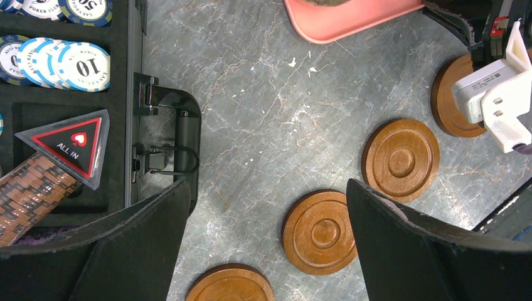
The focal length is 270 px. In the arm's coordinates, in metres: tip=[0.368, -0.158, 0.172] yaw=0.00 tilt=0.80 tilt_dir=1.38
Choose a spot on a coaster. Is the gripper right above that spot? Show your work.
Coaster: pixel (318, 239)
Where the gripper would land: (240, 153)
Offset right in the picture ≈ 0.095 m
Offset up in the picture ≈ -0.110 m
Picture right, in the arm's axes = (cos(yaw), sin(yaw)) = (cos(0.00), sin(0.00)) = (1.000, 0.000)
Picture up, in the arm's axes = (-sin(yaw), cos(yaw)) = (0.000, 1.000)
Move = offset right × picture right + offset up × picture up = 0.095 × (1.000, 0.000) + (-0.110) × (0.000, 1.000) = (0.095, -0.110) m
Goal = tip + move = (0.368, -0.158) + (0.095, -0.110) = (0.463, -0.268) m
Length of the move = √(0.095² + (-0.110)²) = 0.145 m
Lined up (within 0.02 m)? 0.145 ≥ 0.02, so no
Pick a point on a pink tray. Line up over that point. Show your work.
Pink tray: pixel (324, 23)
Where the gripper would land: (240, 153)
Offset right in the picture ≈ 0.095 m
Offset up in the picture ≈ 0.146 m
Picture right, in the arm's axes = (cos(yaw), sin(yaw)) = (cos(0.00), sin(0.00)) = (1.000, 0.000)
Picture up, in the arm's axes = (-sin(yaw), cos(yaw)) = (0.000, 1.000)
Move = offset right × picture right + offset up × picture up = 0.095 × (1.000, 0.000) + 0.146 × (0.000, 1.000) = (0.095, 0.146) m
Goal = tip + move = (0.368, -0.158) + (0.095, 0.146) = (0.463, -0.012) m
Length of the move = √(0.095² + 0.146²) = 0.174 m
Lined up to begin with (within 0.02 m)? 0.174 ≥ 0.02, so no
